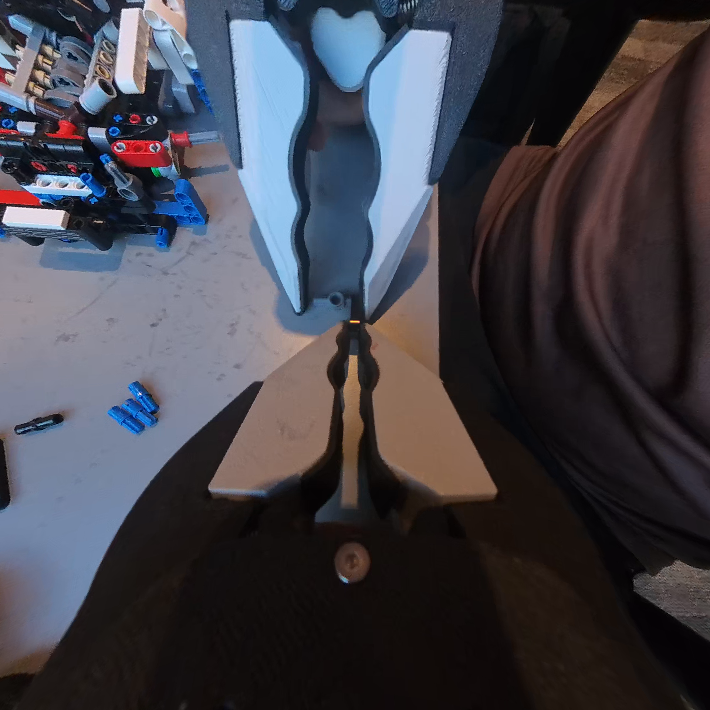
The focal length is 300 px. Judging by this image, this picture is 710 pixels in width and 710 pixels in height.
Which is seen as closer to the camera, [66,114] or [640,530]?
[66,114]

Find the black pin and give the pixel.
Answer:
(354, 325)

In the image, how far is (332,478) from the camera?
0.076m

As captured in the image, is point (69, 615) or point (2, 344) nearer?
point (69, 615)

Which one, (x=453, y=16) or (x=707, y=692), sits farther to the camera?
(x=707, y=692)

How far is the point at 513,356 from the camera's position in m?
0.223

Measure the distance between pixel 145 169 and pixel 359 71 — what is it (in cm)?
12.0

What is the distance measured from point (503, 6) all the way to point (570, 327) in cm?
77.0

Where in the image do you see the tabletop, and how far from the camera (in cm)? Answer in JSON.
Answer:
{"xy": [115, 345], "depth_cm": 14.6}

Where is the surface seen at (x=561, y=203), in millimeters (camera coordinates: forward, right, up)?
(194, 135, 99)

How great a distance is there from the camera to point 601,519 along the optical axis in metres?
0.225

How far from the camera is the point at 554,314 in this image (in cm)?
19.0

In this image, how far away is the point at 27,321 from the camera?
14.6cm

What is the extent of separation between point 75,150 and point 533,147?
13.83 inches

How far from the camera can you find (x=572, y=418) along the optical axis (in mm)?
194

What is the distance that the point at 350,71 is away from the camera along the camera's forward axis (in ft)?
0.394

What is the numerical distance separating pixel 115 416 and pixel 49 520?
0.162 ft

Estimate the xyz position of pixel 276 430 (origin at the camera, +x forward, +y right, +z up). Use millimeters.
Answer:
(79, -21, -20)

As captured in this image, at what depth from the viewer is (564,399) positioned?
0.637 ft
